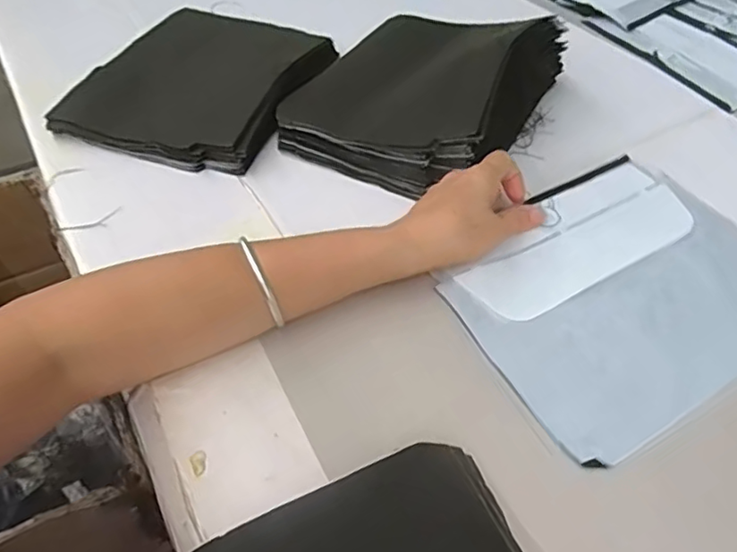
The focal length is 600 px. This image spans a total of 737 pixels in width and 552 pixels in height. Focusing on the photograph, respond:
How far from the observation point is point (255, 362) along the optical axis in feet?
1.258

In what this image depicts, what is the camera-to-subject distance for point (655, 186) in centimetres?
49.8

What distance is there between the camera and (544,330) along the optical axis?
400mm

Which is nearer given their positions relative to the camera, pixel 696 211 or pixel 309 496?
pixel 309 496

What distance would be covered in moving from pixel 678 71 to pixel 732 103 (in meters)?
0.071

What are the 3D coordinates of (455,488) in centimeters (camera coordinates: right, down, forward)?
(4.7, 11.4, 32.0)

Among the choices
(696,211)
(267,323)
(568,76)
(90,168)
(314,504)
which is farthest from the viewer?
(568,76)

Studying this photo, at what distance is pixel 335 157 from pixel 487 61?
15.7 cm

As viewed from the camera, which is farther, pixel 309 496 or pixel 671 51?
pixel 671 51

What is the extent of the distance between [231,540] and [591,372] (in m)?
0.239

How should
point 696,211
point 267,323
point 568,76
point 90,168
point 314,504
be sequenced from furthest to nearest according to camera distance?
point 568,76
point 90,168
point 696,211
point 267,323
point 314,504

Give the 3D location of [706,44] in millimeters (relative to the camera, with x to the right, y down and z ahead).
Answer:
(393, -270, 681)

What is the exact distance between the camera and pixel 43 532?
0.395 metres

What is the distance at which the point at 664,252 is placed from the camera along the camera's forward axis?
448 mm

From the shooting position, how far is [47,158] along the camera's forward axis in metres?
0.554

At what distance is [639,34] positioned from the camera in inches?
27.68

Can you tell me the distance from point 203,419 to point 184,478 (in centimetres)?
3.7

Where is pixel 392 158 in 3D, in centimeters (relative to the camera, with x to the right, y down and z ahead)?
(2.1, -10.1, 51.4)

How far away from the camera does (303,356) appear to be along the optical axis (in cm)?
38.5

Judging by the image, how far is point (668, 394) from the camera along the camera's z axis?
1.230 feet

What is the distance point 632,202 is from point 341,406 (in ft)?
0.989

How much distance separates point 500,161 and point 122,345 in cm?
30.1

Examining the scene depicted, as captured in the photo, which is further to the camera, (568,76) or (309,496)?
(568,76)
